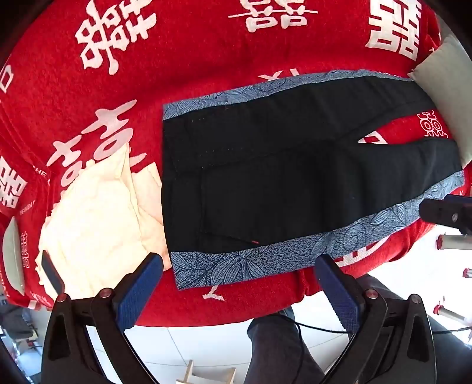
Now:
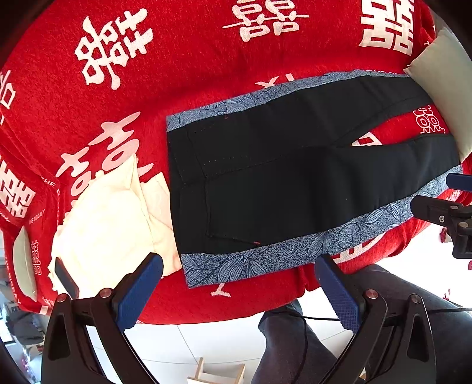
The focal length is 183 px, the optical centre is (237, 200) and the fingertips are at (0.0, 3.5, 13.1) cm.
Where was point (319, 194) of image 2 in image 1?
[325, 191]
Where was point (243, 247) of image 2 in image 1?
[240, 246]
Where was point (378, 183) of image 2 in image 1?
[385, 183]
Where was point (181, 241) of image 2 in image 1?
[172, 238]
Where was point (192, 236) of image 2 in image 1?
[185, 232]
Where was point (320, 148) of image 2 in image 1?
[325, 143]
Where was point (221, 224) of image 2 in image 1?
[217, 220]
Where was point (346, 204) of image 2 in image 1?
[353, 203]
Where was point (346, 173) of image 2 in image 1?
[353, 170]
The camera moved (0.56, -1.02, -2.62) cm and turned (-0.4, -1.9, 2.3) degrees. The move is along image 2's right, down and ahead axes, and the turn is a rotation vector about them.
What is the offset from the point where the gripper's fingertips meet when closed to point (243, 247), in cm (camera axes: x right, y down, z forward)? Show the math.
Match in image 1: (240, 246)
Lens distortion: small
Corrected for the turn = (240, 246) rotated by (0.4, 1.9, -2.3) degrees = (248, 244)
Disparity in x = 248 - 243 = 5 px, too small to triangulate
Estimated depth: about 27.3 cm
Right of the camera: about 1.0 cm
Down from the camera: about 7.2 cm
From the fingertips = (right, down, depth) - fingertips = (1.0, 7.2, 27.3) - (0.0, 3.5, 13.1) = (1.0, 3.7, 14.2) cm
Between the fingers? no
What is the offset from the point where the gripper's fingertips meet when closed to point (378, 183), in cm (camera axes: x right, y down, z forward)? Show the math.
Match in image 1: (385, 183)
Lens distortion: too large to triangulate
Estimated depth: about 23.4 cm
Right of the camera: about 23.4 cm
Down from the camera: about -2.8 cm
From the fingertips = (right, down, depth) - fingertips = (23.4, -2.8, 23.4) - (0.0, 3.5, 13.1) = (23.4, -6.3, 10.3) cm
Between the fingers? no
